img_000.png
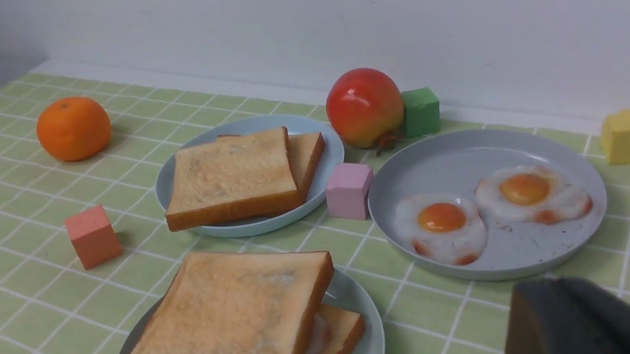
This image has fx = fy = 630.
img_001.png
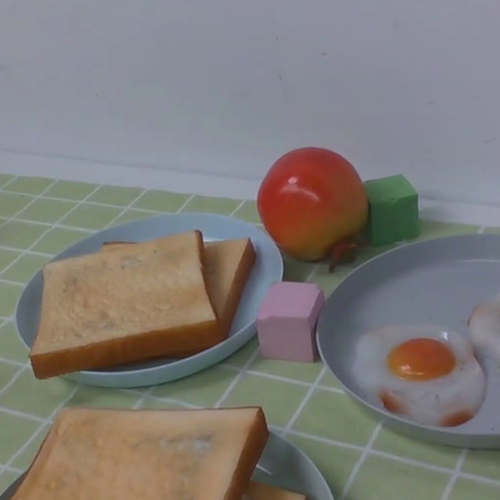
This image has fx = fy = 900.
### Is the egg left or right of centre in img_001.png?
Right.

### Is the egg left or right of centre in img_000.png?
Right.

